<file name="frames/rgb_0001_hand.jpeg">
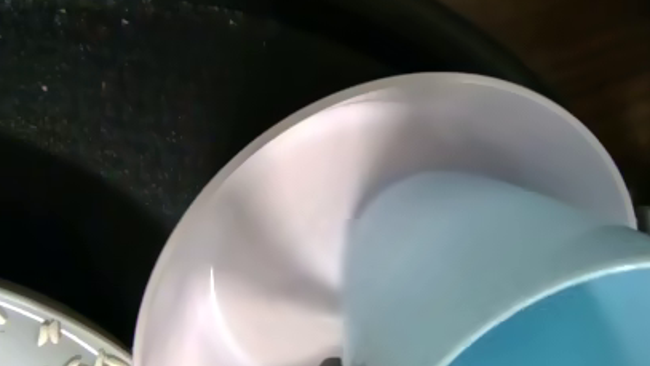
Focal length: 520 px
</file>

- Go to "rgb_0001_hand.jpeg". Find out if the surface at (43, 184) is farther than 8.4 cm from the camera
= Yes.
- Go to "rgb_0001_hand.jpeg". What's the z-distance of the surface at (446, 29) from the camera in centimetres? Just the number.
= 14
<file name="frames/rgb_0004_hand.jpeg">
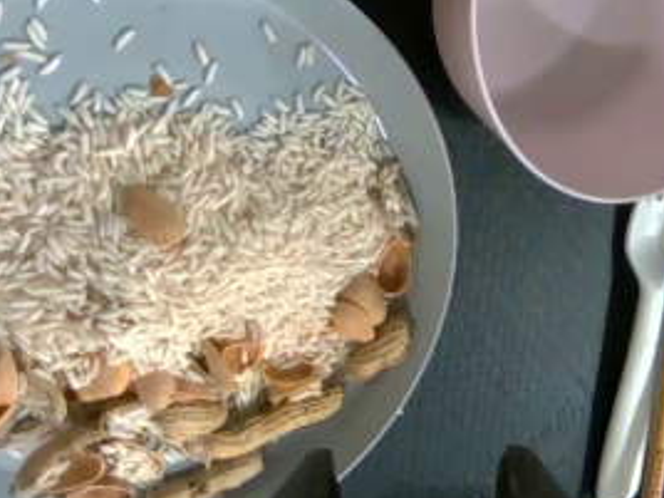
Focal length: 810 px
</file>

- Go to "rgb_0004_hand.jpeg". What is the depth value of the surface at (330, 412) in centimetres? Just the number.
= 27
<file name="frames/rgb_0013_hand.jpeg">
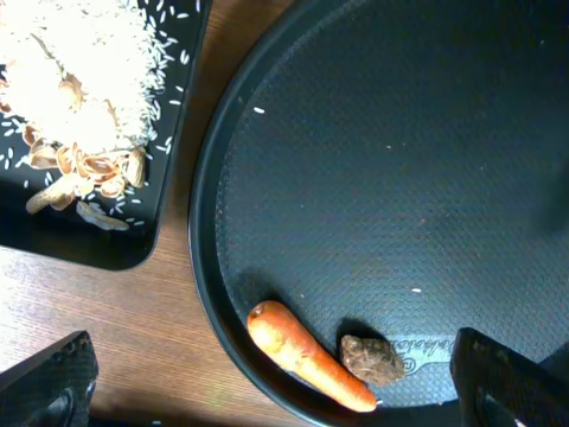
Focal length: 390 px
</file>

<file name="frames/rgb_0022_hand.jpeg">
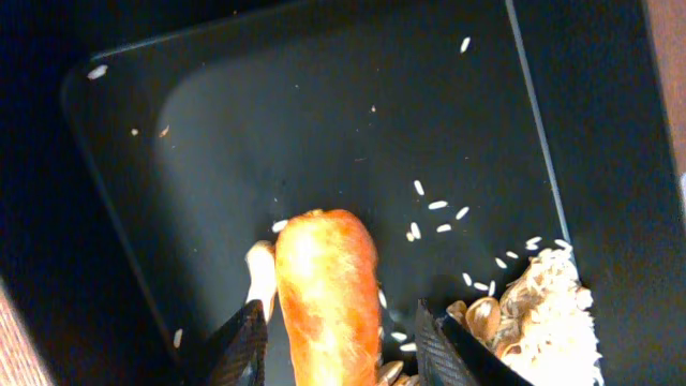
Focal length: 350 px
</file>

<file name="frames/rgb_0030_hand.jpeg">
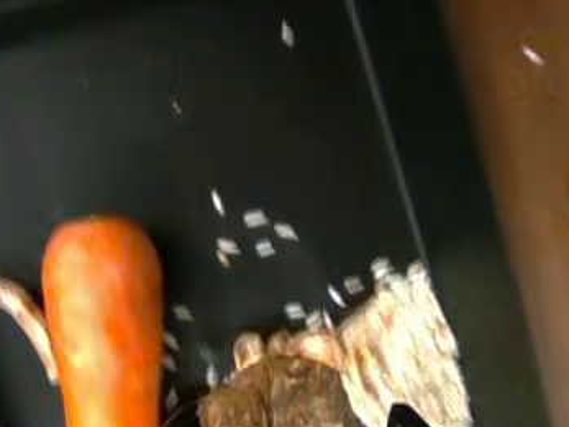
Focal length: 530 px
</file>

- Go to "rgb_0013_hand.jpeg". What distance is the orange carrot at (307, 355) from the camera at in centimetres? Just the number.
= 27
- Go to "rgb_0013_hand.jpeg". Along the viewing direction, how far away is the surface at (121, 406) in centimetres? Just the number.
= 30
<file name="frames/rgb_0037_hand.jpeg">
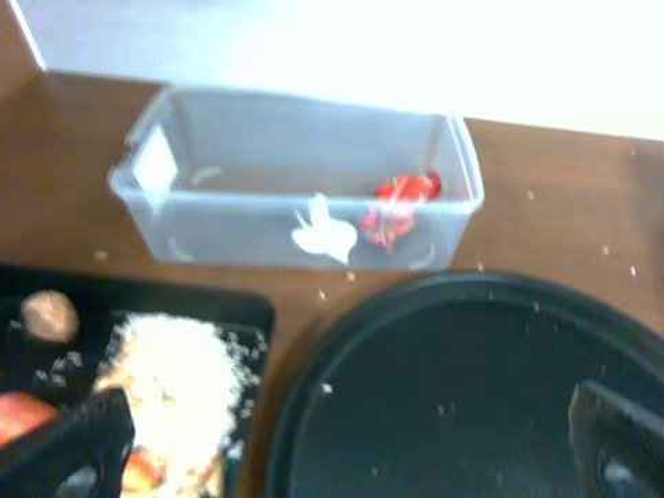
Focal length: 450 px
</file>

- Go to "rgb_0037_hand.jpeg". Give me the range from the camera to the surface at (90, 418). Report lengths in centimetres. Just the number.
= 8
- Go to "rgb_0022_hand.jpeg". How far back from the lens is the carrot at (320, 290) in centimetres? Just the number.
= 10
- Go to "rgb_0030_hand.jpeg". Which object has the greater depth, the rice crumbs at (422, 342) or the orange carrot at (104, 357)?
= rice crumbs
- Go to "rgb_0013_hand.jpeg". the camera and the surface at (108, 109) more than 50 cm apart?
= No.
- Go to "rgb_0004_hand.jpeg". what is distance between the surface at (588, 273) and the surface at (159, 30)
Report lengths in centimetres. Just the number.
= 18
